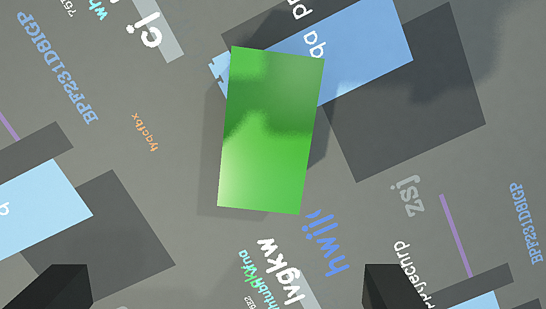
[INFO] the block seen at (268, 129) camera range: 187mm
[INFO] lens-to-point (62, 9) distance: 222mm
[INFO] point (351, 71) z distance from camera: 239mm
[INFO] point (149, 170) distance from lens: 255mm
